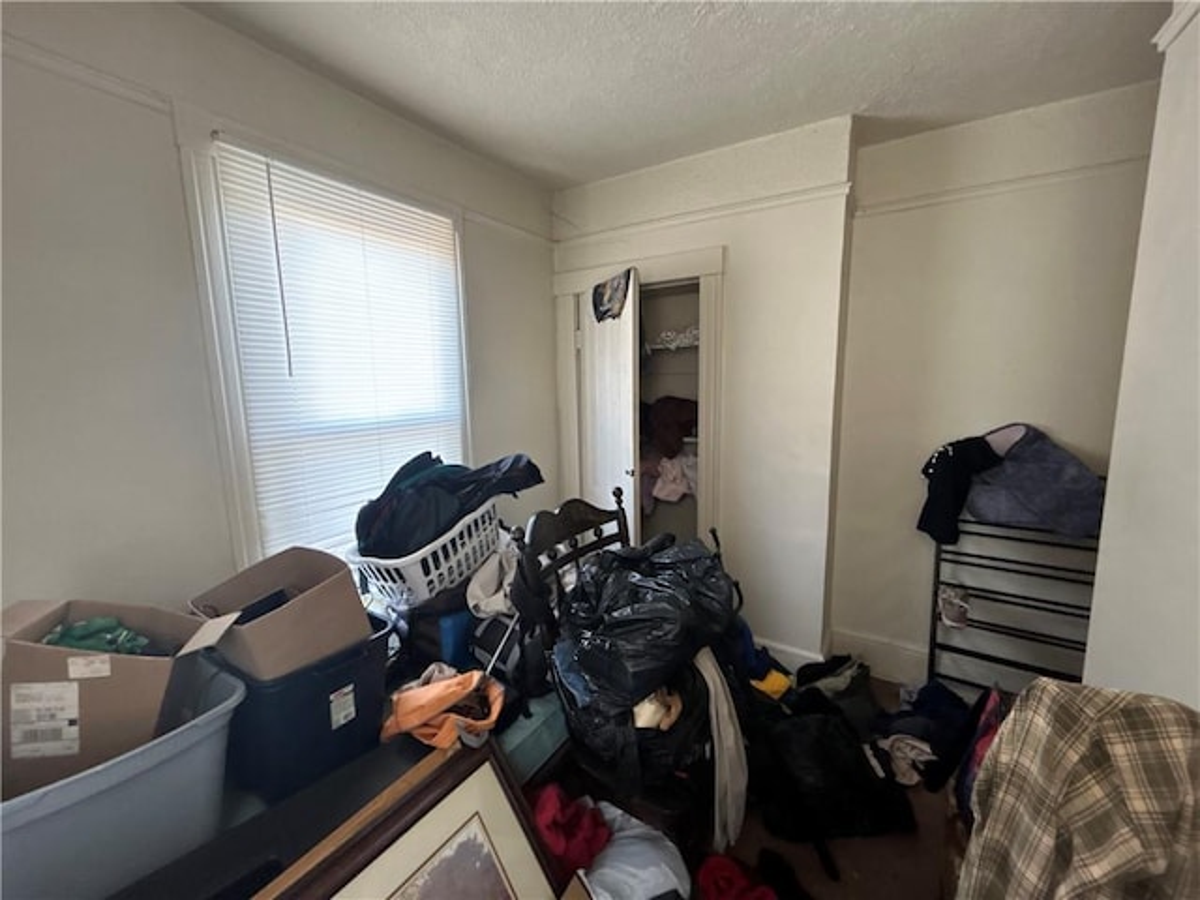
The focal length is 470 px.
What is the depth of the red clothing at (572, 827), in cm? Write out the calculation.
Edges: (535, 793), (598, 856)
True span ≈ 23.1 cm
Span in pixels = √((598 − 535)² + (856 − 793)²) = 89 px
Distance = focal length × true span ÷ span in pixels = 470 × 23.1 ÷ 89 = 122.0 cm
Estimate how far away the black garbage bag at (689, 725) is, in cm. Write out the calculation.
Edges: (691, 664), (690, 777)
True span ≈ 31.3 cm
Span in pixels = √((691 − 690)² + (777 − 664)²) = 113 px
Distance = focal length × true span ÷ span in pixels = 470 × 31.3 ÷ 113 = 130.2 cm
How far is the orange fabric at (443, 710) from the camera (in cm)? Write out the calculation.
Edges: (385, 719), (504, 704)
True span ≈ 31.0 cm
Span in pixels = √((504 − 385)² + (719 − 704)²) = 120 px
Distance = focal length × true span ÷ span in pixels = 470 × 31.0 ÷ 120 = 121.4 cm
